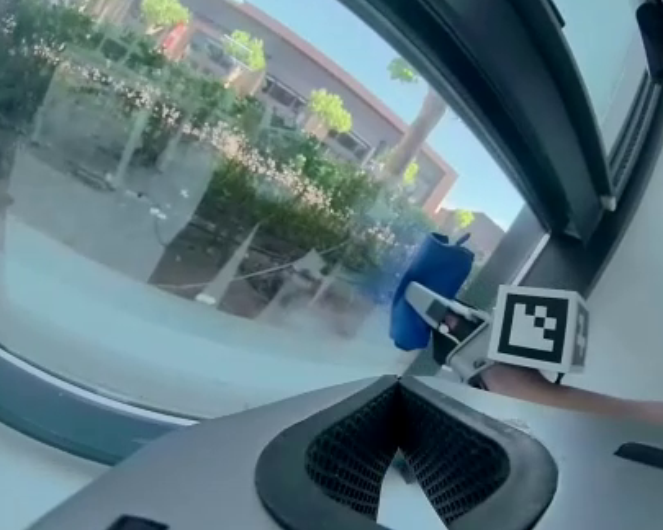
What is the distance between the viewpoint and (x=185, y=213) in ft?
0.896

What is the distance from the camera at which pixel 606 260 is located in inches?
10.49

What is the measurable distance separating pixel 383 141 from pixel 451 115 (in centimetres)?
9.6

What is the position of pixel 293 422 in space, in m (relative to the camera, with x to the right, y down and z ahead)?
(-0.013, 0.048, 0.071)

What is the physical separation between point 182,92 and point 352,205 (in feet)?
0.750

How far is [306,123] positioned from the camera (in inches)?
9.88

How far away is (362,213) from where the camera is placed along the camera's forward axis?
1.061 feet

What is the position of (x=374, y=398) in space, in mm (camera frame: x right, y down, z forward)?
(14, 51, 88)

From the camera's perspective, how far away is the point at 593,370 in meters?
0.248

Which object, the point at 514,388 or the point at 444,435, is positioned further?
the point at 514,388

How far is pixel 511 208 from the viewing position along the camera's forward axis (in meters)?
0.351

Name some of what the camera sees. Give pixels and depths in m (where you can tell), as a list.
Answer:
- glass [175, 169]
- cloth [428, 283]: 0.274 m

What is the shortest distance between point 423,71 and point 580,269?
42.1 centimetres

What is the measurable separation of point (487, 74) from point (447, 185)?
17.3cm

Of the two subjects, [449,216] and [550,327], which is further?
[449,216]

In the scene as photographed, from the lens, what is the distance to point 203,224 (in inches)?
11.33

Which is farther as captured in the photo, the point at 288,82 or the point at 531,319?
the point at 288,82

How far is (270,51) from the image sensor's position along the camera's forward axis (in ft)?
0.671
